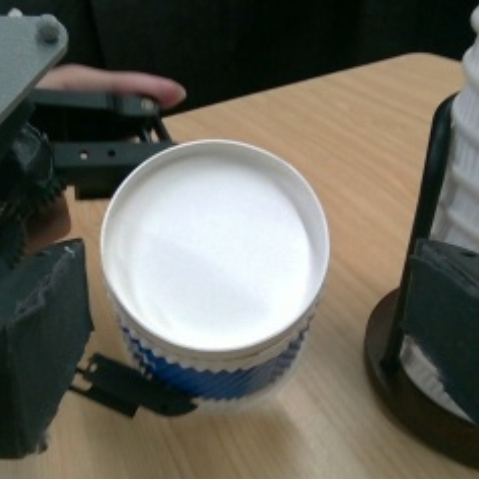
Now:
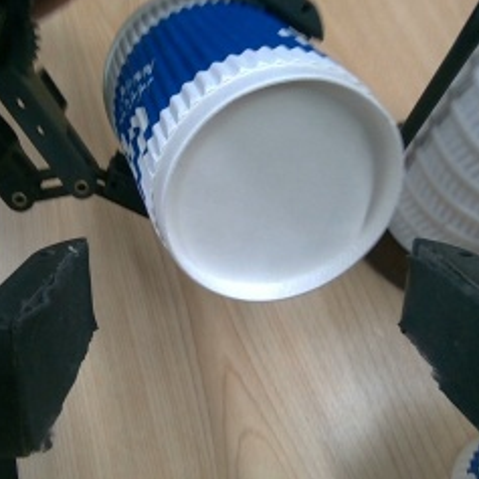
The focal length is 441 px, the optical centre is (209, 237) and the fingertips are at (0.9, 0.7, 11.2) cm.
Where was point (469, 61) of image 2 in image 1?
[439, 206]
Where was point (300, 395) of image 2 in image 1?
out of view
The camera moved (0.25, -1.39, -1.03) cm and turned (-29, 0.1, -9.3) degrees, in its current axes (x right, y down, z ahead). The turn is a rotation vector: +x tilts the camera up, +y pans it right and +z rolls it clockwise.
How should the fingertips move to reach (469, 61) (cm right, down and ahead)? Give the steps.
Match in image 1: (439, 206)
Lens distortion: small
Without the rotation = (439, 206) rotated by (29, -0.1, 9.3) degrees = (497, 0)
Parallax in y = 0 - 61 = -61 px
Pixels from centre = 0 - 237 = -237 px
Depth = (focal length * move down - pixels from centre * move ahead) / parallax = (441 * (-1.39) - (-237) * (-1.03)) / (-61) = (-612.99 - 244.11) / (-61) = -857.1 / (-61) = 14.1 cm
Right of the camera ~ 8.5 cm
Down from the camera ~ -5.7 cm
Offset = (right, down, depth) - fingertips = (8.5, -5.7, 14.1) - (0.9, 0.7, 11.2) = (7.6, -6.4, 2.9) cm
Between the fingers? no
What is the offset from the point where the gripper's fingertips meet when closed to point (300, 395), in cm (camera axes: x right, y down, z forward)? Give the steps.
Match in image 1: out of view, so can't triangulate
Depth ~ 20.1 cm
Right of the camera = (x - centre x) * depth / focal length = (300 - 209) * 20.1 / 441 = 4.1 cm
Down from the camera = (y - centre y) * depth / focal length = (395 - 237) * 20.1 / 441 = 7.2 cm
Offset = (right, down, depth) - fingertips = (4.1, 7.2, 20.1) - (0.9, 0.7, 11.2) = (3.2, 6.5, 8.9) cm
Between the fingers? no
